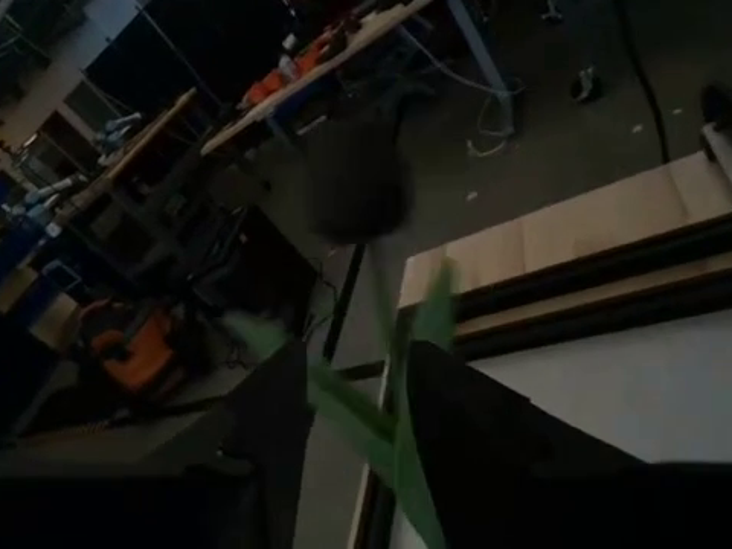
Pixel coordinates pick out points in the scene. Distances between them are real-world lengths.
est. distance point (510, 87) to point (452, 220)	0.84 meters.
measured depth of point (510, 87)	2.52 meters.
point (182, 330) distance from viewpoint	2.60 meters.
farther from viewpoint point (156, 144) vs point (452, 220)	Point (156, 144).
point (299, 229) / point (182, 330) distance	0.94 meters.
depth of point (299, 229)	3.05 meters.
